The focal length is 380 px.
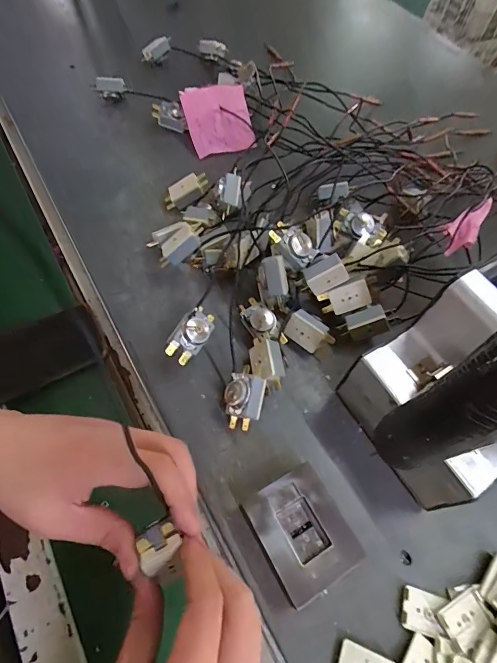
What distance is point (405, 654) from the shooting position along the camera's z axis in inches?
10.64

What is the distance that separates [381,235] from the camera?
419 millimetres

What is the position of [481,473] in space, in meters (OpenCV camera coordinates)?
(0.164, 0.100, 0.267)

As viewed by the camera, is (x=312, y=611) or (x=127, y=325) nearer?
(x=312, y=611)

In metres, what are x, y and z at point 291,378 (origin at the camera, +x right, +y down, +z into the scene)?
(0.043, 0.046, 0.378)

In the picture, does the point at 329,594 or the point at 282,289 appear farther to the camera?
the point at 282,289

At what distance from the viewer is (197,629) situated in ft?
0.597

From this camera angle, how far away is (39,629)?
0.962 ft

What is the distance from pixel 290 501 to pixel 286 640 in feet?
0.310

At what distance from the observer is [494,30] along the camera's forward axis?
6.021ft

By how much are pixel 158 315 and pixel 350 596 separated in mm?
305

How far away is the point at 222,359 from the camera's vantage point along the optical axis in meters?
0.388

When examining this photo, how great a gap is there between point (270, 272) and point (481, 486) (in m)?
0.243

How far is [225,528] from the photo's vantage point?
1.028 feet

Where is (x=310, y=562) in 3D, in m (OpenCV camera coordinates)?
(0.046, 0.171, 0.282)

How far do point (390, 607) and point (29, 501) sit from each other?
0.882 feet

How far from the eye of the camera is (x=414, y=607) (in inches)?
11.32

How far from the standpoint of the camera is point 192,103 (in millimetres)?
529

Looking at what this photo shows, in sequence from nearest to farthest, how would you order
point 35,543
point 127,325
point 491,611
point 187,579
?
point 187,579, point 491,611, point 35,543, point 127,325

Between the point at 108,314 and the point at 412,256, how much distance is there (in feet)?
1.063

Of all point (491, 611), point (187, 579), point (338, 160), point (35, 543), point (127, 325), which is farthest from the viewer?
point (338, 160)

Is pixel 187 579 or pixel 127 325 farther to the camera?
pixel 127 325

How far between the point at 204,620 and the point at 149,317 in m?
0.286
